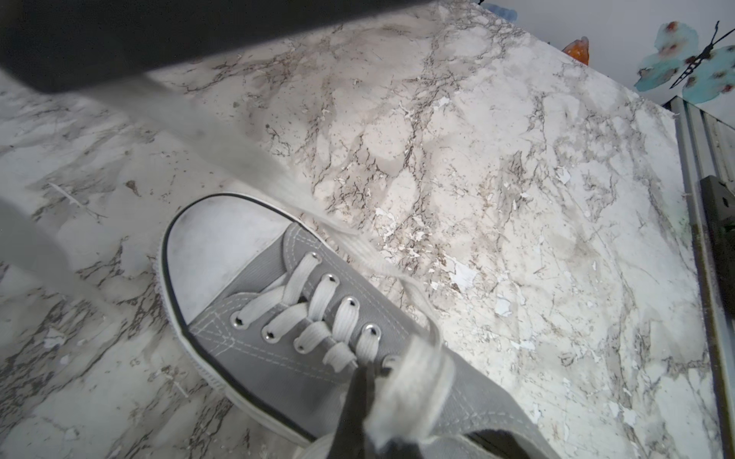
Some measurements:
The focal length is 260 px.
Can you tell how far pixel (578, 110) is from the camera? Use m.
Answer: 0.361 meters.
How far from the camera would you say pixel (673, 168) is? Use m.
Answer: 0.346 meters.
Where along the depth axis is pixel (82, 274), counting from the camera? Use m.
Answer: 0.151 meters.
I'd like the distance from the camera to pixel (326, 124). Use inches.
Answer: 9.7 inches.
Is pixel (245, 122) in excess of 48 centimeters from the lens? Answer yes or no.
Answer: No.
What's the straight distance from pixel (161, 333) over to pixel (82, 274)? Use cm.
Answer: 5.9 centimeters.
